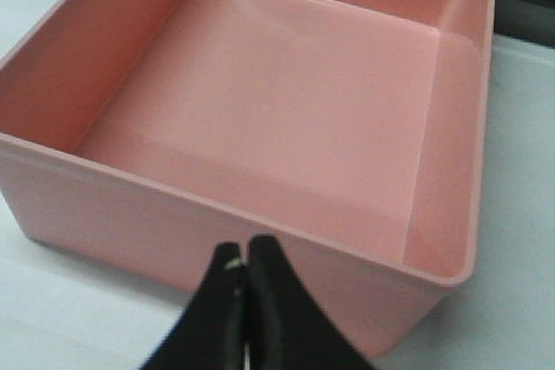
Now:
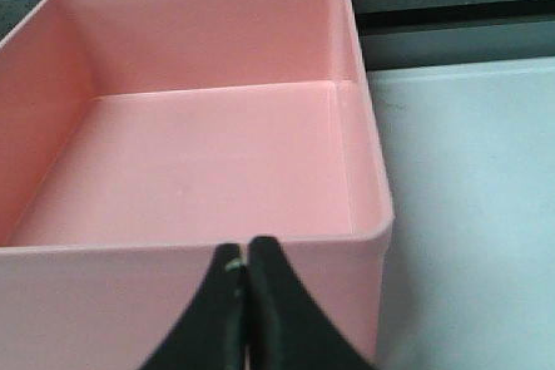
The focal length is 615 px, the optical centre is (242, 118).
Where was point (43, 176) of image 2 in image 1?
[145, 43]
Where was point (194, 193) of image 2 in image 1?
[279, 112]
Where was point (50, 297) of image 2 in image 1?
[159, 216]
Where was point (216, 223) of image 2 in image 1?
[291, 151]
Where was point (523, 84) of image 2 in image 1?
out of view
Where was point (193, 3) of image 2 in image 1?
out of view
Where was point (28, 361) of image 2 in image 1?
[120, 243]
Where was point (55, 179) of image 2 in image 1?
[155, 51]
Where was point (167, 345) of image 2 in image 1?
on the gripper
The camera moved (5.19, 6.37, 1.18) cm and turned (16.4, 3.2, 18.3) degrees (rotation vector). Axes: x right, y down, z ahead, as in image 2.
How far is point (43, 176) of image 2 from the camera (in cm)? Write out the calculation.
Match in image 1: (145, 43)
Lens distortion: small
Without the rotation = (145, 43) rotated by (-16.4, -3.2, -18.3) degrees = (118, 259)
Disparity in y = 259 - 176 = 83 px
Pixels from centre = 259 - 118 = 141 px
Depth = (focal length · move down - pixels from centre · move ahead) / disparity = (615 · 6.37 - 141 · 1.18) / 83 = (3917.55 - 166.38) / 83 = 3751.17 / 83 = 45.2 cm
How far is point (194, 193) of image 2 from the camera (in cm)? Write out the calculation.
Match in image 1: (279, 112)
Lens distortion: small
Without the rotation = (279, 112) rotated by (-16.4, -3.2, -18.3) degrees = (271, 283)
Disparity in y = 283 - 193 = 90 px
Pixels from centre = 283 - 118 = 165 px
Depth = (focal length · move down - pixels from centre · move ahead) / disparity = (615 · 6.37 - 165 · 1.18) / 90 = (3917.55 - 194.7) / 90 = 3722.85 / 90 = 41.4 cm
